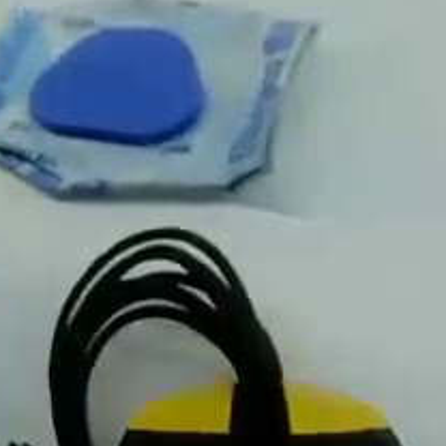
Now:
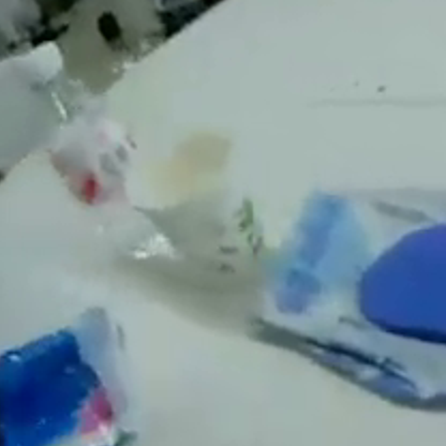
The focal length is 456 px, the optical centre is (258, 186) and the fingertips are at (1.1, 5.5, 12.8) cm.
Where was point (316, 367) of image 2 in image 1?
out of view
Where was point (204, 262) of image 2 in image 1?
out of view
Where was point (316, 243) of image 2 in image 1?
[8, 60]
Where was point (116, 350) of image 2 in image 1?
out of view
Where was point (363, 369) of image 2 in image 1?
[21, 166]
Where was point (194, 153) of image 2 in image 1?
out of view
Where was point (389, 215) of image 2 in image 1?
[74, 28]
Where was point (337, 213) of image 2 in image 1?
[33, 30]
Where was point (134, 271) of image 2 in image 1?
out of view
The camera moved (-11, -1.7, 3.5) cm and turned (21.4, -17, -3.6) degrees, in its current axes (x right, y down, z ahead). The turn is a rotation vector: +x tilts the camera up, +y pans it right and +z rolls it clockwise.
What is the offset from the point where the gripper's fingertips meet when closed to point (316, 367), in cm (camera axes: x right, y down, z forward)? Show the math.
Same point in image 1: out of view, so can't triangulate
Depth ≈ 22.4 cm
Right of the camera ≈ 3.0 cm
Down from the camera ≈ 9.5 cm
Offset = (right, down, depth) - fingertips = (3.0, 9.5, 22.4) - (1.1, 5.5, 12.8) = (1.9, 4.0, 9.6) cm
Would closing now pinch that exact spot? no
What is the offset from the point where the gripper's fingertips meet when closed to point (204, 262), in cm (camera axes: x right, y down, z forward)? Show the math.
Same point in image 1: out of view, so can't triangulate
Depth ≈ 27.7 cm
Right of the camera = (x - centre x) · depth / focal length = (204 - 258) · 27.7 / 456 = -3.3 cm
Down from the camera = (y - centre y) · depth / focal length = (262 - 186) · 27.7 / 456 = 4.6 cm
Offset = (right, down, depth) - fingertips = (-3.3, 4.6, 27.7) - (1.1, 5.5, 12.8) = (-4.4, -0.9, 14.9) cm
Would closing now pinch that exact spot? no
